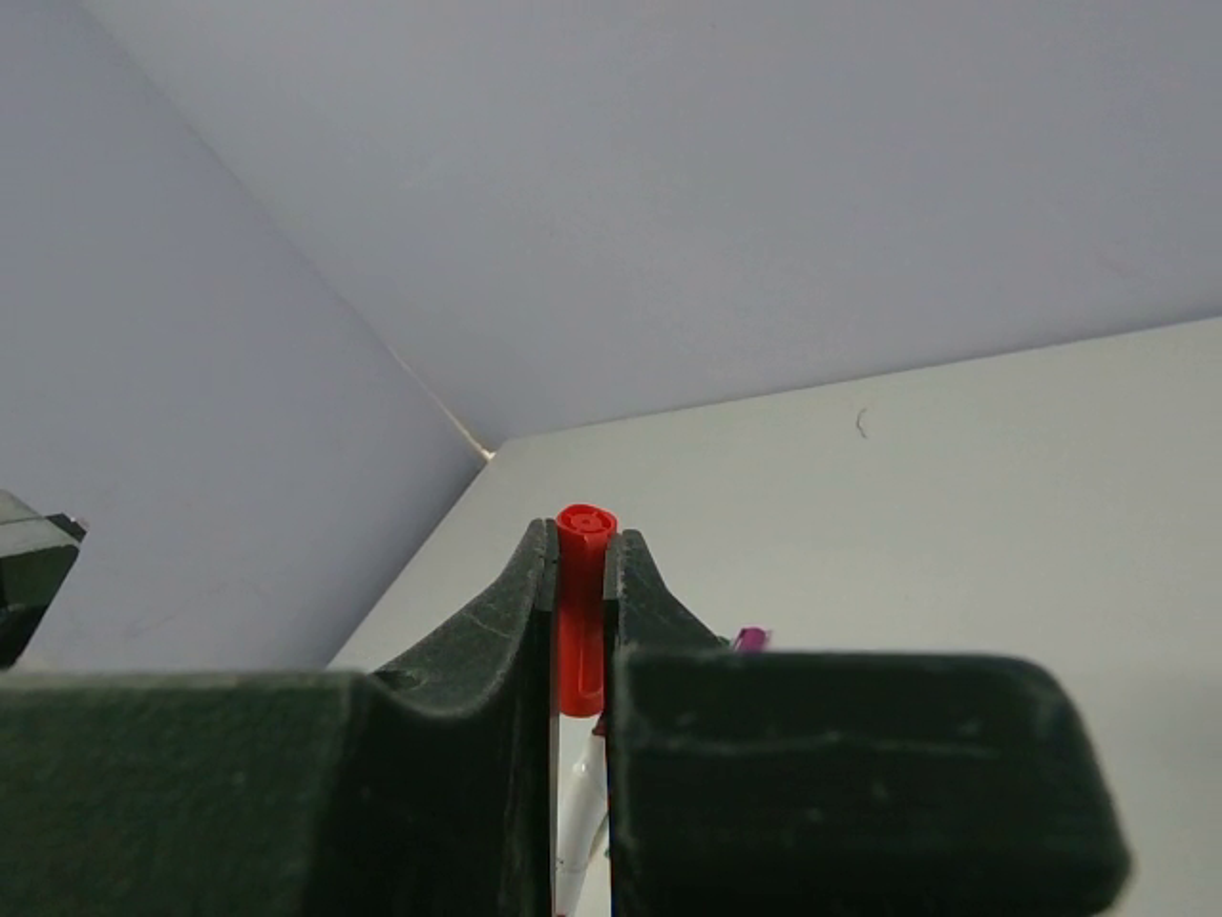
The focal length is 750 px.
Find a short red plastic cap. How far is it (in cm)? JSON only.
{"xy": [587, 526], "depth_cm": 14.8}
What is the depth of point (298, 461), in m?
0.795
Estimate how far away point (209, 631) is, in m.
0.716
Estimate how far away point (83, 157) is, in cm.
67.4
